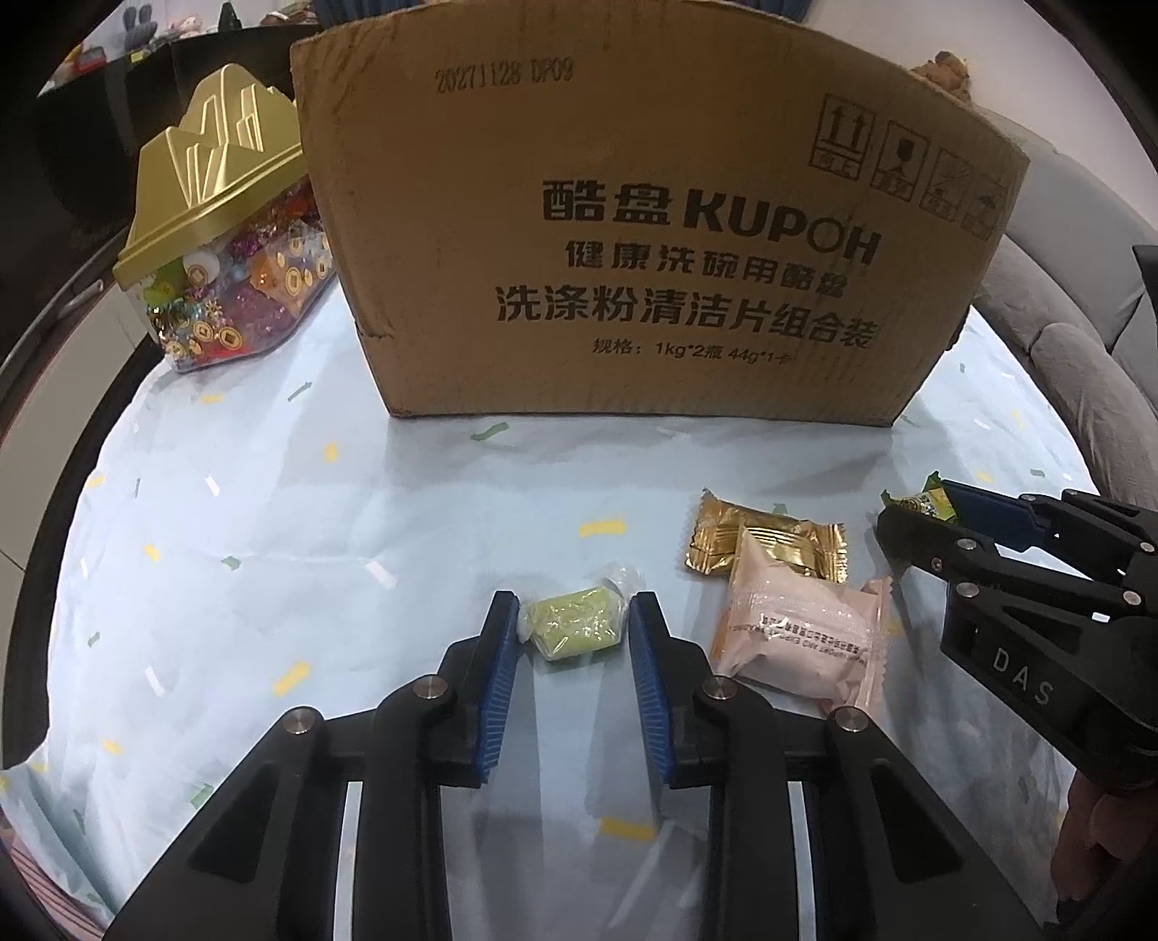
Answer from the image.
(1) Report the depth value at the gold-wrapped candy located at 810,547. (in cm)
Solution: 13.7
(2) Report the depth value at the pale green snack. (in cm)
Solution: 12.0
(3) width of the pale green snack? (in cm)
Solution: 1.7
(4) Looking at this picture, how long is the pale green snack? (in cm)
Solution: 2.7
